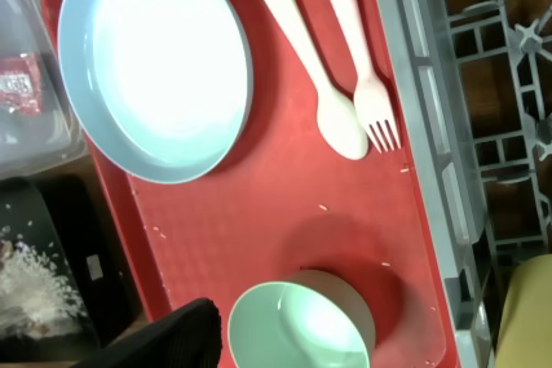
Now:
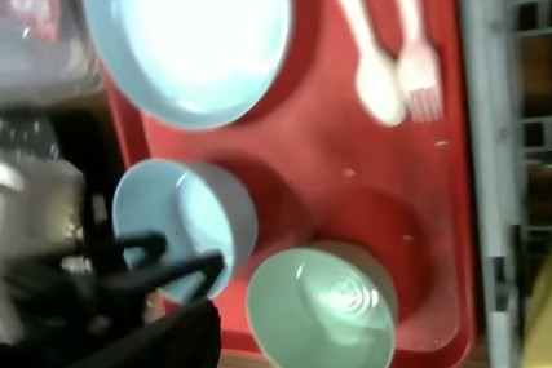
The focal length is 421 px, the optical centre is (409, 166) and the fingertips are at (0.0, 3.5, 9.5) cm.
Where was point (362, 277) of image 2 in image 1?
[333, 304]
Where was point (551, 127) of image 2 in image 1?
[501, 144]
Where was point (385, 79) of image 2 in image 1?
[345, 116]
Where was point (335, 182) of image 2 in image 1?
[309, 219]
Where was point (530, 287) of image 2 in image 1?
[502, 301]
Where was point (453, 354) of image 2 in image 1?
out of view
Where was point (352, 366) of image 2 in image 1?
out of view
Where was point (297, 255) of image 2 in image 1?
[275, 287]
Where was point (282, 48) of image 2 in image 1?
[246, 97]
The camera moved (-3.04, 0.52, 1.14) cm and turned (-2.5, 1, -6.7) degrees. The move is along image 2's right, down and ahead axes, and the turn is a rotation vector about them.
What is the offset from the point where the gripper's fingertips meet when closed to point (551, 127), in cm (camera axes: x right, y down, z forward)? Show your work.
Match in image 1: (501, 144)
Lens distortion: small
Without the rotation = (501, 144) rotated by (2.5, -1, 6.7) degrees = (497, 136)
Disparity in x = 497 - 551 = -54 px
Pixels from centre = 497 - 409 = 88 px
Depth = (focal length * move right - pixels from centre * move ahead) / disparity = (421 * (-3.04) - 88 * 1.14) / (-54) = (-1279.84 - 100.32) / (-54) = -1380.16 / (-54) = 25.6 cm
Right of the camera = (x - centre x) * depth / focal length = (551 - 409) * 25.6 / 421 = 8.6 cm
Down from the camera = (y - centre y) * depth / focal length = (127 - 166) * 25.6 / 421 = -2.4 cm
From the fingertips = (right, down, depth) - fingertips = (8.6, -2.4, 25.6) - (0.0, 3.5, 9.5) = (8.6, -5.9, 16.1) cm
If I closed now, would that point be between the fingertips? no
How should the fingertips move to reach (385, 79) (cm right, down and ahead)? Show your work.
Match in image 1: (345, 116)
Lens distortion: small
Without the rotation = (345, 116) rotated by (2.5, -1, 6.7) degrees = (344, 89)
Disparity in x = 344 - 385 = -41 px
Pixels from centre = 344 - 409 = -65 px
Depth = (focal length * move right - pixels from centre * move ahead) / disparity = (421 * (-3.04) - (-65) * 1.14) / (-41) = (-1279.84 - (-74.1)) / (-41) = -1205.74 / (-41) = 29.4 cm
Right of the camera = (x - centre x) * depth / focal length = (385 - 409) * 29.4 / 421 = -1.7 cm
Down from the camera = (y - centre y) * depth / focal length = (79 - 166) * 29.4 / 421 = -6.1 cm
From the fingertips = (right, down, depth) - fingertips = (-1.7, -6.1, 29.4) - (0.0, 3.5, 9.5) = (-1.7, -9.6, 19.9) cm
If I closed now, would that point be between the fingertips? no
